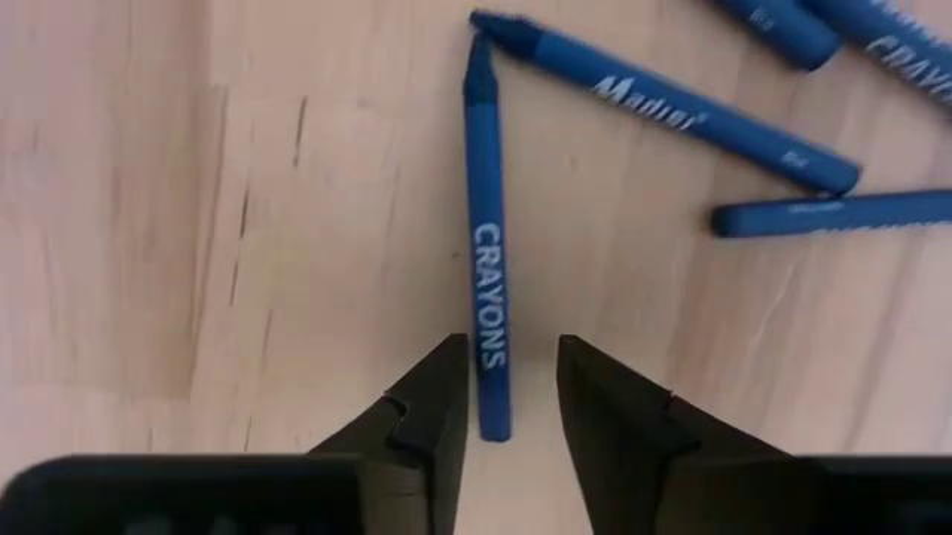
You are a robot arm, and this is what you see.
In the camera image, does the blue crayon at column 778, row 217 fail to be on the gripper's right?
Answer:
No.
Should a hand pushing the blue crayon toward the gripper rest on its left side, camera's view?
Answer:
No.
